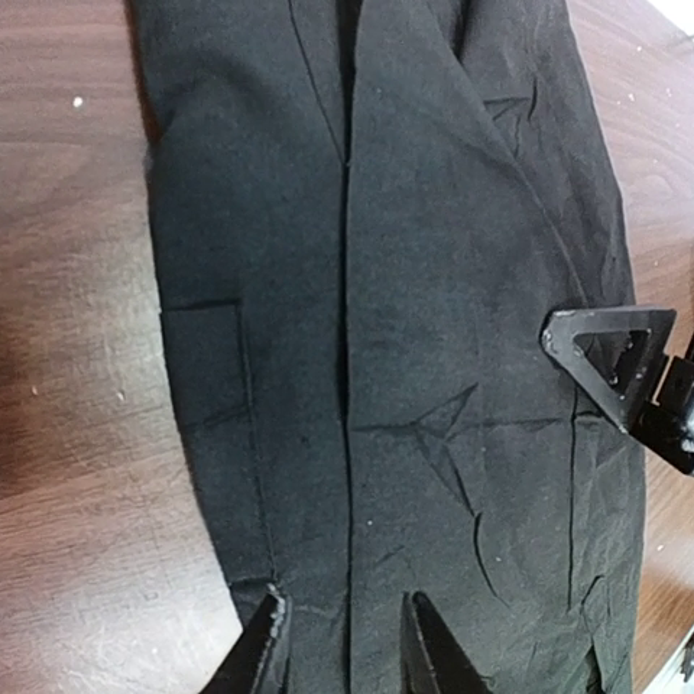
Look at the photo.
**Left or right of the claw is the black cloth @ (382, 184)?
Options: left | right**
right

**Along the gripper's axis, how far is the black cloth ahead of the jaws?
Options: 5.7 cm | 10.3 cm**
10.3 cm

